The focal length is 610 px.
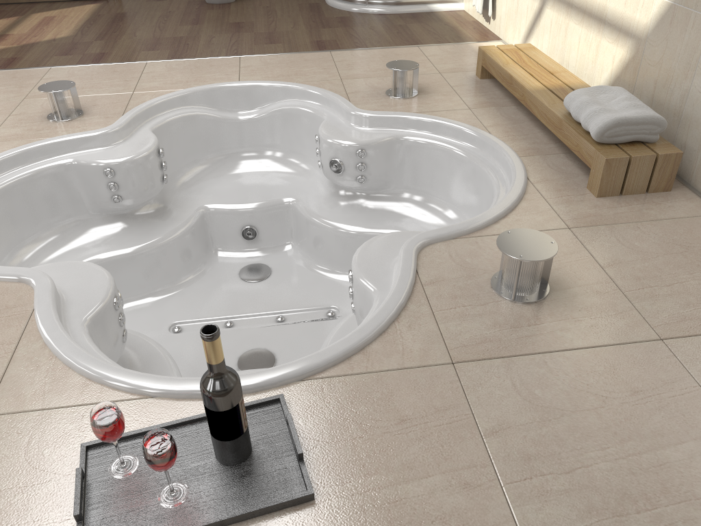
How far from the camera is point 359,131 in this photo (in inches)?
102

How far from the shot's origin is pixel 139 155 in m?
2.44

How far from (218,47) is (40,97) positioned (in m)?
1.06

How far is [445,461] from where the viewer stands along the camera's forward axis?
1.15m

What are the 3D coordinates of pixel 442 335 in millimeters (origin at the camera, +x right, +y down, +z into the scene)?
(219, 171, 1441)

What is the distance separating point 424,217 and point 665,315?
126cm

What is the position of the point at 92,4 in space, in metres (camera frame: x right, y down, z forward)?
(-1.92, -1.92, 4.51)

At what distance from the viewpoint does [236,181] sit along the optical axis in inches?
117

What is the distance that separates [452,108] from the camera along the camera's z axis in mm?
2644

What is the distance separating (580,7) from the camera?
262 centimetres

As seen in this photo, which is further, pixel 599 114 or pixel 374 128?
pixel 374 128

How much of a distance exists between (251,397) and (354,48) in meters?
2.63

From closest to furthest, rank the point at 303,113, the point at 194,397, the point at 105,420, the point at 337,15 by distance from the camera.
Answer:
1. the point at 105,420
2. the point at 194,397
3. the point at 303,113
4. the point at 337,15

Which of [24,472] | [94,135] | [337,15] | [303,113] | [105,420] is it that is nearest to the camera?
[105,420]

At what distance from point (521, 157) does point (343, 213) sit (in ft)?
2.69

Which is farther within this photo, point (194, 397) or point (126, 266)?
point (126, 266)

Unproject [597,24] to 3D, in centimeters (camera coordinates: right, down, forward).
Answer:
(102, -98, 250)

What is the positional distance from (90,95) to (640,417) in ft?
8.80

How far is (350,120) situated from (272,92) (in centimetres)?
52

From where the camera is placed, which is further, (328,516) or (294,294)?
(294,294)

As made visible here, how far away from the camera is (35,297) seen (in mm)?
1559

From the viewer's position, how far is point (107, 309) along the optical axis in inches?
65.4

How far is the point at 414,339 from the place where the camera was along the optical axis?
143 cm
